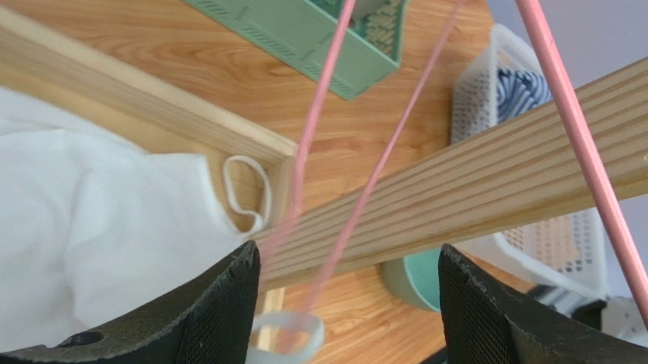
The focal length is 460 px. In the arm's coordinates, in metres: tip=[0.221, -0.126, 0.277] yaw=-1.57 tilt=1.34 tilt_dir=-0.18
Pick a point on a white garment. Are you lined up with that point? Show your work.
White garment: at (54, 224)
Spot straight below the gripper: (135, 325)
Offset right in the picture: about -0.067 m
Offset up in the picture: about 0.063 m
Picture right, in the arm's axes = (cos(yaw), sin(yaw)) = (cos(-1.57), sin(-1.57)) = (0.001, -1.000)
Picture up, in the arm's axes = (-sin(yaw), cos(yaw)) = (1.000, 0.001)
Move = offset right * picture right + offset up * picture up = -0.067 * (0.001, -1.000) + 0.063 * (1.000, 0.001) = (0.063, 0.067) m
Goal = tip + move = (0.221, -0.126) + (0.063, 0.067) = (0.284, -0.059) m
Distance to move = sqrt(0.063^2 + 0.067^2) = 0.092 m
Lined up (within 0.02 m)? 0.092 >= 0.02, so no
